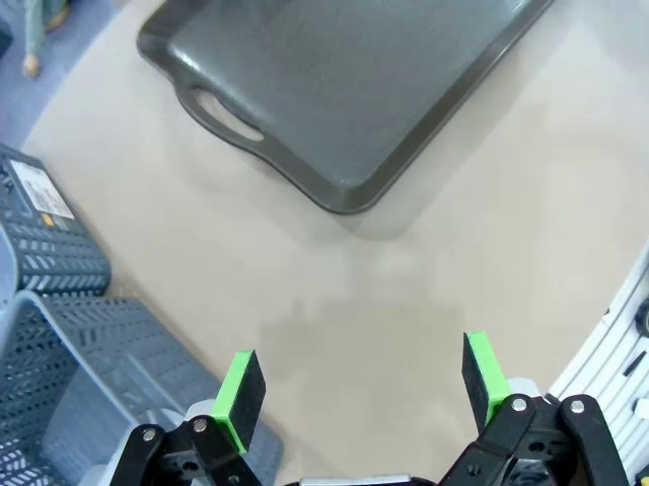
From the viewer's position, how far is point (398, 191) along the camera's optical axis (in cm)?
28.4

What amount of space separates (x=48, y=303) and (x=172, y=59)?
9.73 inches

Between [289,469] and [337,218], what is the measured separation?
0.225m

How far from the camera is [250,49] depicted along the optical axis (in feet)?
0.968

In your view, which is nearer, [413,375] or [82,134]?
[413,375]

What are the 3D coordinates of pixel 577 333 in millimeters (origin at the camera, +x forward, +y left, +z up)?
(264, -219, -74)

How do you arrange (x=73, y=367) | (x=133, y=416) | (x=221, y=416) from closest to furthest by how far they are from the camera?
(x=221, y=416) → (x=133, y=416) → (x=73, y=367)

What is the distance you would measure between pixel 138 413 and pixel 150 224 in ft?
0.591

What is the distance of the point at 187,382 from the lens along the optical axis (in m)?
0.255

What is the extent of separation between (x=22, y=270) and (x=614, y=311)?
0.620m

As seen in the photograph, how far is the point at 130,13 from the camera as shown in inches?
12.46

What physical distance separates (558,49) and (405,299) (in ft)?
0.935

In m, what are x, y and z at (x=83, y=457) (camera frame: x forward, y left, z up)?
(0.304, 0.277, -0.238)

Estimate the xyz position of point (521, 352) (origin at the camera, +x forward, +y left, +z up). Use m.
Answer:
(0.270, -0.162, -0.087)

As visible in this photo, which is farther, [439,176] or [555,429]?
[439,176]

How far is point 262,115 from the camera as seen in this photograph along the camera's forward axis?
292mm

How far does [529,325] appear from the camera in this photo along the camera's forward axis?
0.885 feet

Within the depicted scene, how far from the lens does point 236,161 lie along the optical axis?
29.8 centimetres

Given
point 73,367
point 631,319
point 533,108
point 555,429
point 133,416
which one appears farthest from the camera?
point 631,319

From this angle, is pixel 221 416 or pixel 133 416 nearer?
pixel 221 416

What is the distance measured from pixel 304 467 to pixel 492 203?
27.7cm

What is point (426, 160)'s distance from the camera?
0.282m

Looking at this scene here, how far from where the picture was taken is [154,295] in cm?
30.4
